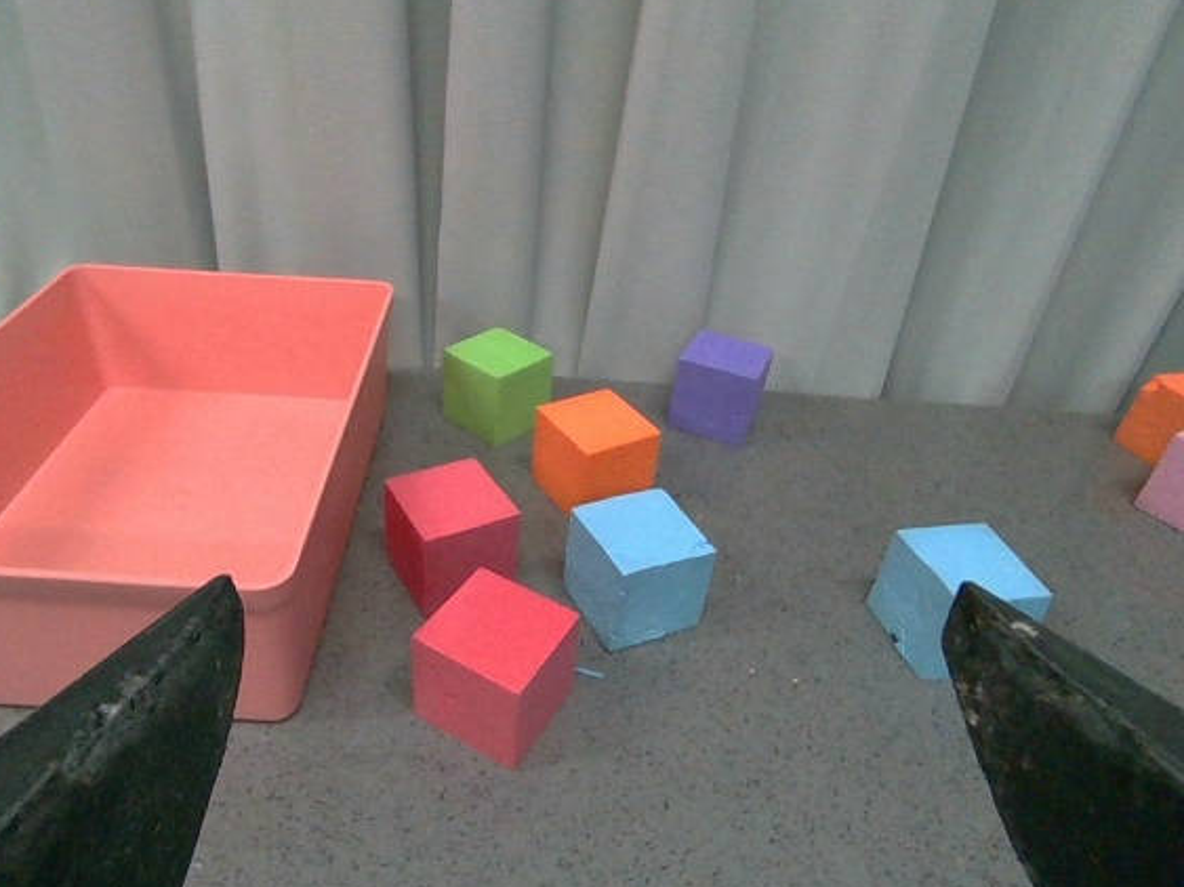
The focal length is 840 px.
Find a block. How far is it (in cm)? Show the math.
Location: (495, 654)
Edge pixels: (452, 734), (533, 591)
Size in the image = √((533 − 452)² + (734 − 591)²) = 164 px
Physical size ≈ 7.9 cm
Depth = focal length × physical size / size in the image = 840 × 7.9 / 164 = 40.5 cm
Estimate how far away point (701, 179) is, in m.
0.634
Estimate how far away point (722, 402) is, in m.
0.645
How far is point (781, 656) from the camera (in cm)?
47.4
